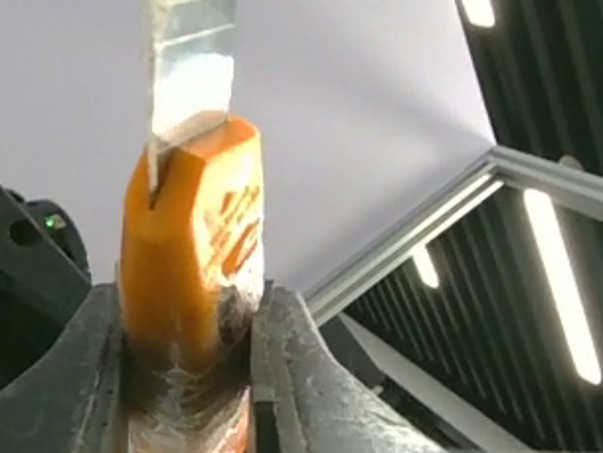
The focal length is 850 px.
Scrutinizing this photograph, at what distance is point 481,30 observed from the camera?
303.6cm

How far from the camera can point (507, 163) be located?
3.409 ft

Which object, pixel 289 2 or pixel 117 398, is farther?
pixel 289 2

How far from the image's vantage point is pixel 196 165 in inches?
4.23

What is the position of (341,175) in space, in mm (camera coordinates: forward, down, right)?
(955, -58, 41)

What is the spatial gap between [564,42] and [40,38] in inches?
90.52

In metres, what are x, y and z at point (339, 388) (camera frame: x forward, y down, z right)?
(0.097, 0.018, 0.004)

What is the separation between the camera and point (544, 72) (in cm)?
291.4

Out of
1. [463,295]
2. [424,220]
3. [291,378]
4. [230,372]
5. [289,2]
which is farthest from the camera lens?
[463,295]

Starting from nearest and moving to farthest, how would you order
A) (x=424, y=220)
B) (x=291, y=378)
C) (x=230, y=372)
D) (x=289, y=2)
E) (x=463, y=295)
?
1. (x=291, y=378)
2. (x=230, y=372)
3. (x=289, y=2)
4. (x=424, y=220)
5. (x=463, y=295)

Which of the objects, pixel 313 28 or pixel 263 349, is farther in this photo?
pixel 313 28

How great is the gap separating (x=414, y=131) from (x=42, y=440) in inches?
36.64

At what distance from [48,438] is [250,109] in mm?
803

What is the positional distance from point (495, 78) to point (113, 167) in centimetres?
253.1

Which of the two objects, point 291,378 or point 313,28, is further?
point 313,28

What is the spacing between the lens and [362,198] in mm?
983

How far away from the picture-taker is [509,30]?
2926 mm

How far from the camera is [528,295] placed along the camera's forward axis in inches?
148.30

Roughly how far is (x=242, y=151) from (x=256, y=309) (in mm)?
30

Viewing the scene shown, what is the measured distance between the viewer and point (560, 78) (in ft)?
9.430

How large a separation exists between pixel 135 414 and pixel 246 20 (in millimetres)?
742

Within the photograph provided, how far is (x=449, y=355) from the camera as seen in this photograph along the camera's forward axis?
14.986 feet

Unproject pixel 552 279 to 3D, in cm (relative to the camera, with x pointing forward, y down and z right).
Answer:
(352.0, 21.0, 98.6)
